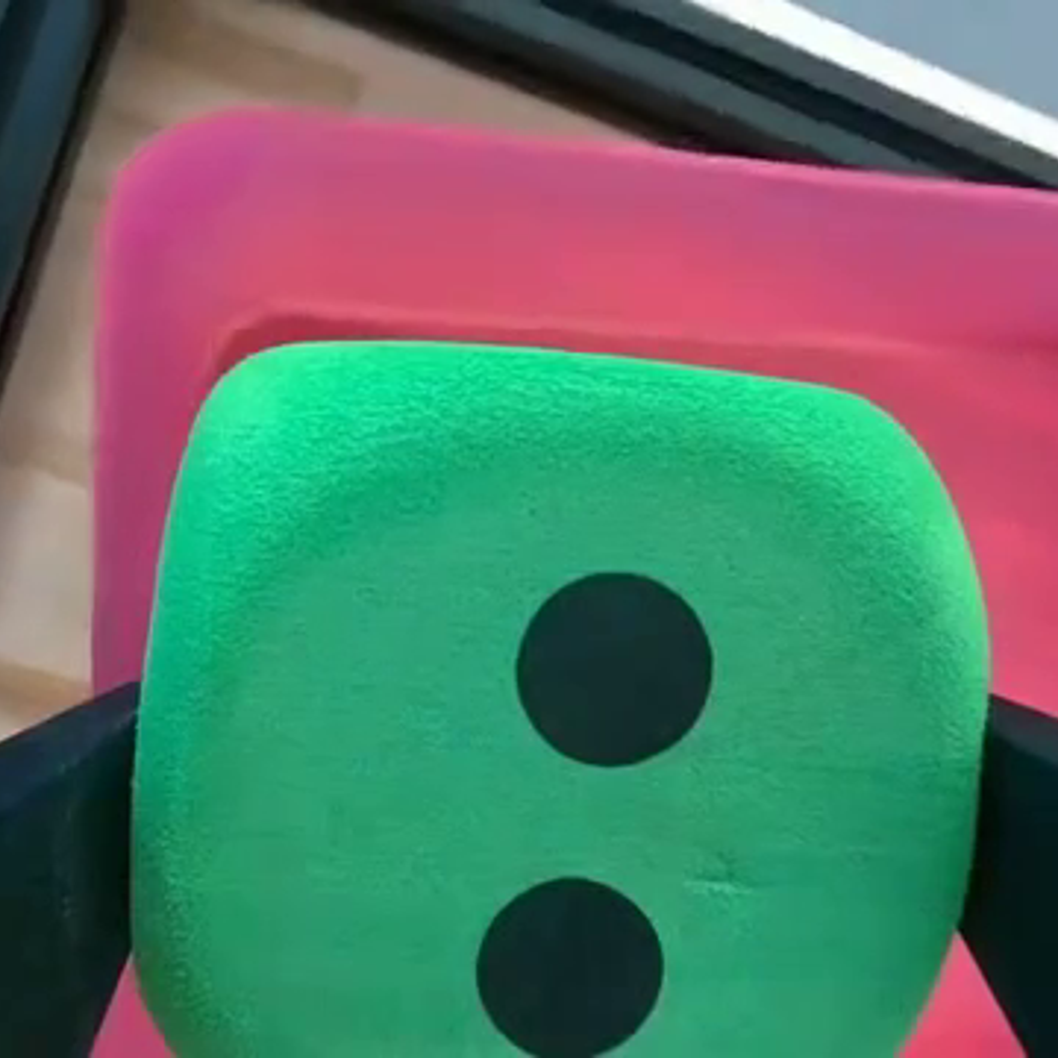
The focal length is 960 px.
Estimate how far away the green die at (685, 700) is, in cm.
8.4
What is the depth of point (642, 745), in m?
0.080
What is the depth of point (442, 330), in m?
0.192
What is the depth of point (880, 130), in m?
0.198
